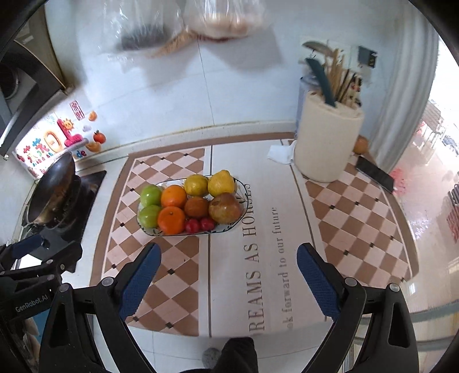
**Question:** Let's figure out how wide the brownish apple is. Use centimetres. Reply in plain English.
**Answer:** The brownish apple measures 6.2 centimetres across.

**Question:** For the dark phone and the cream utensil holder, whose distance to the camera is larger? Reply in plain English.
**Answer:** Between the dark phone and the cream utensil holder, the object deeper in the scene is the dark phone.

